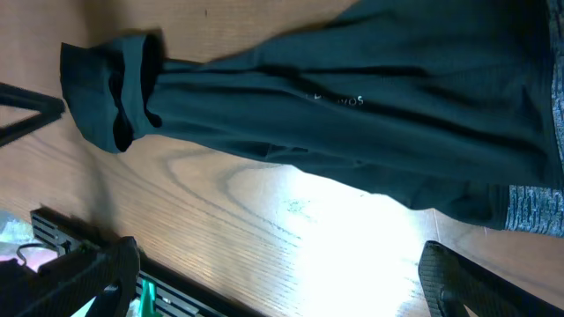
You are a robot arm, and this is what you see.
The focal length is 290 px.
In camera coordinates, the black garment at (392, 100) has a depth of 8.7 in.
Taken left-right from the claw, the black garment is located 3.4 in to the right.
The tool-frame vertical offset from the gripper line to the black garment comes out to 0.7 in up.
